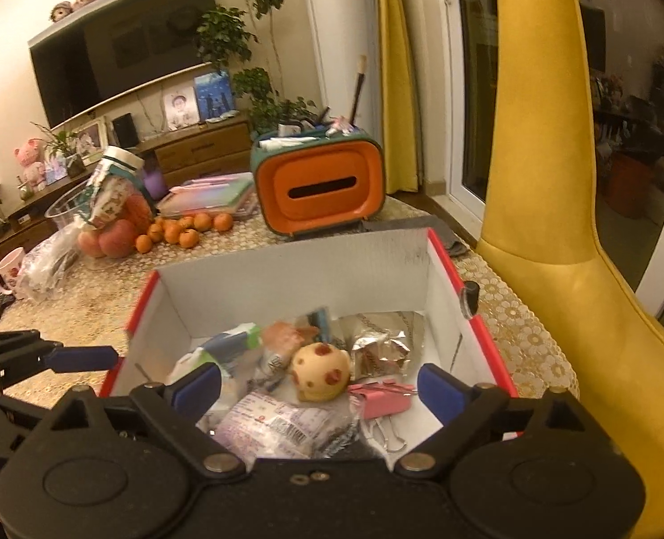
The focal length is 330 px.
depth of the pink binder clip seen at (384, 400)
Reply in plain English.

The camera is 258 mm from the pink binder clip seen at (384, 400).

depth of the yellow spotted toy seen at (322, 371)
Reply in plain English.

The camera is 252 mm from the yellow spotted toy seen at (322, 371).

depth of the jar seen at (114, 185)
Reply in plain English.

The camera is 520 mm from the jar seen at (114, 185).

depth of the silver foil pack seen at (380, 346)
Reply in plain English.

The camera is 289 mm from the silver foil pack seen at (380, 346).

depth of the red-edged white cardboard box seen at (293, 275)
Reply in plain English.

The camera is 329 mm from the red-edged white cardboard box seen at (293, 275).

depth of the yellow chair seen at (552, 208)
Reply in plain English.

The camera is 357 mm from the yellow chair seen at (552, 208).

Tell me how far into the scene pixel (561, 261) sits, measured from the camera. Reply in plain English.

Roughly 368 mm from the viewpoint.

